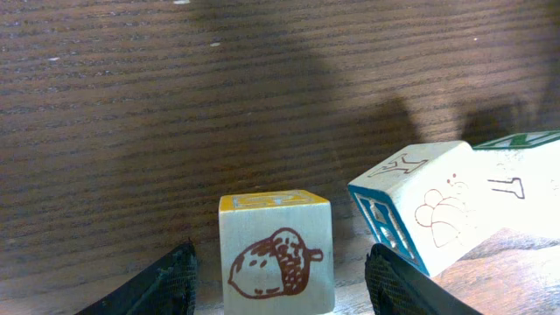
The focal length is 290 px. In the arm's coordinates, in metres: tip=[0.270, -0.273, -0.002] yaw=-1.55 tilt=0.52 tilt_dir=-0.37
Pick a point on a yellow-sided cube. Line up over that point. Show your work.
Yellow-sided cube: pixel (275, 223)
Spot straight below the gripper: (279, 258)
Gap right in the image ≈ -0.006 m
Gap up in the image ≈ 0.016 m
Image right, in the arm's axes = (cos(yaw), sin(yaw)) = (cos(-1.55), sin(-1.55)) = (0.021, -1.000)
Image up, in the arm's axes = (-sin(yaw), cos(yaw)) = (1.000, 0.021)
Move = gap right × image right + gap up × image up = -0.006 × (0.021, -1.000) + 0.016 × (1.000, 0.021) = (0.016, 0.006) m
New position = tip + move = (0.270, -0.273) + (0.016, 0.006) = (0.286, -0.267) m
Distance to move = √(0.016² + 0.006²) = 0.017 m
Lined up to begin with (within 0.02 m)? 0.017 < 0.02, so yes
